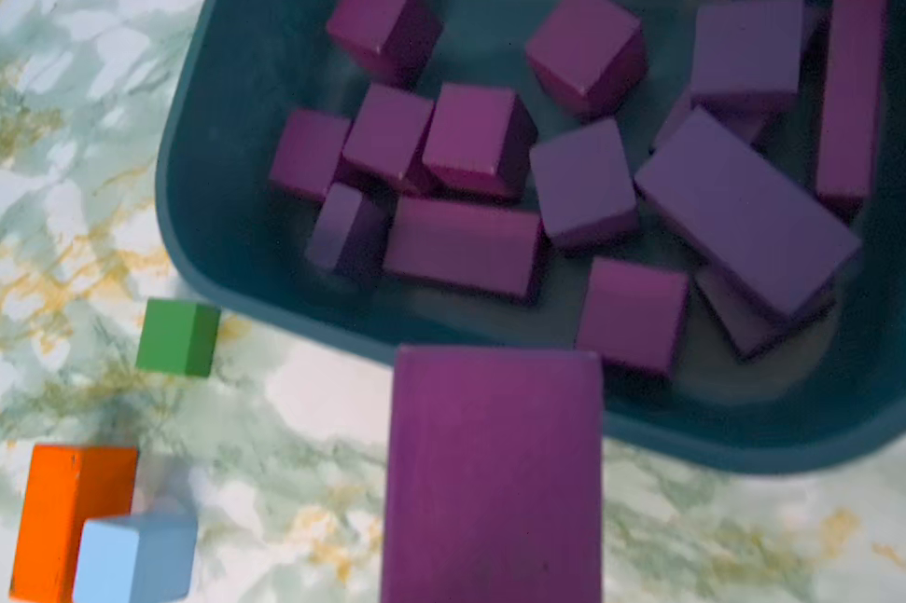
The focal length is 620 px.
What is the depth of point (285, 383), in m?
0.259
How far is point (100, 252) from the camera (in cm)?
30.5
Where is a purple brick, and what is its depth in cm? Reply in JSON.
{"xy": [751, 221], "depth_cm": 17.8}
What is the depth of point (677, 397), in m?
0.202
